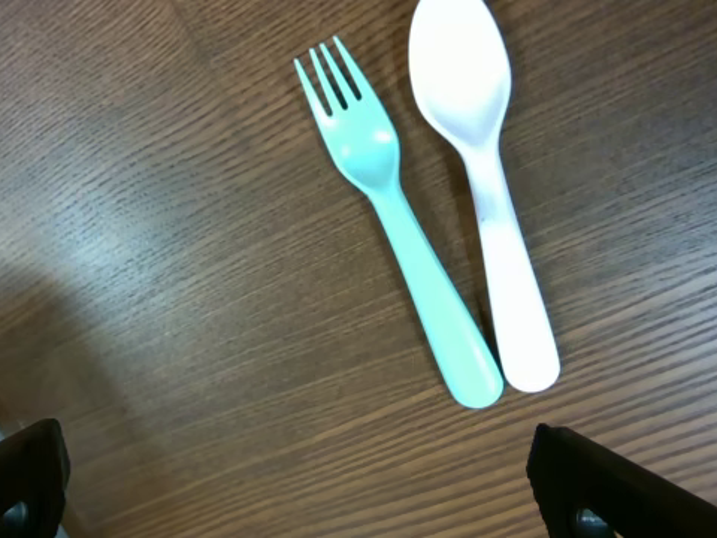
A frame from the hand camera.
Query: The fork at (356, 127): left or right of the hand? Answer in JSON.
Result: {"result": "right"}
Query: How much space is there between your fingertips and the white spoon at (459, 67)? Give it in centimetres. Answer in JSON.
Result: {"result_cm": 13.6}
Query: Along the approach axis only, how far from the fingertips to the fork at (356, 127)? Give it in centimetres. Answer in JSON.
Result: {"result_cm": 11.3}
